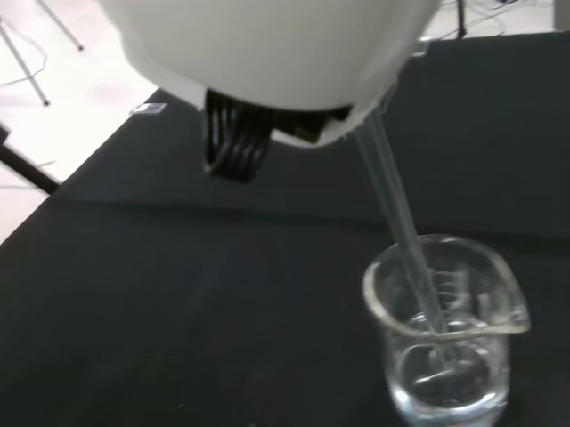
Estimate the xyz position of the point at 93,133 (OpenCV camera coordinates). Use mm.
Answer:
(-828, -344, 2333)

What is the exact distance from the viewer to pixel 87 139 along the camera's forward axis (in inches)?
90.56

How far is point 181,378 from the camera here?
1.220 feet

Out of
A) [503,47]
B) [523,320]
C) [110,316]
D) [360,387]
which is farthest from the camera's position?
[503,47]

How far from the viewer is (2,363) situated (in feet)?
1.38

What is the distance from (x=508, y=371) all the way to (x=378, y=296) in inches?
4.32

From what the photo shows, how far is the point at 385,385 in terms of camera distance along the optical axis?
33.4 cm

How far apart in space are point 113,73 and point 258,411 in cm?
272.8

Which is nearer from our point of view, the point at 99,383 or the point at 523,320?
the point at 523,320

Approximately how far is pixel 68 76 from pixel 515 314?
303.2 cm

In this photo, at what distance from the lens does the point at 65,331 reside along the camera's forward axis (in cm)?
43.1

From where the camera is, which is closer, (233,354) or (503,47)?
(233,354)

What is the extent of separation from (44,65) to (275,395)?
321.1 centimetres

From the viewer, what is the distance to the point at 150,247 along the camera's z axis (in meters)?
0.49

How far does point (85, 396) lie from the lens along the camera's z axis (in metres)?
0.38

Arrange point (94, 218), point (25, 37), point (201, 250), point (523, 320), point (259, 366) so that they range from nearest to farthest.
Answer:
point (523, 320) < point (259, 366) < point (201, 250) < point (94, 218) < point (25, 37)

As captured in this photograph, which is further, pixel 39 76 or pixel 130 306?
pixel 39 76

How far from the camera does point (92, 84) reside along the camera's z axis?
272.7 centimetres

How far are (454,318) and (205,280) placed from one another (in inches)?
8.06

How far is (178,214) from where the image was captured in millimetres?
515

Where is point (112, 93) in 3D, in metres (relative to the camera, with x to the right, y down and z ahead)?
(-0.830, -0.574, 2.599)

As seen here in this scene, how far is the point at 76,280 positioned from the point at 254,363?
197 millimetres

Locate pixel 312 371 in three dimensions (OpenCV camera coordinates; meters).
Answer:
(0.016, 0.102, 0.353)
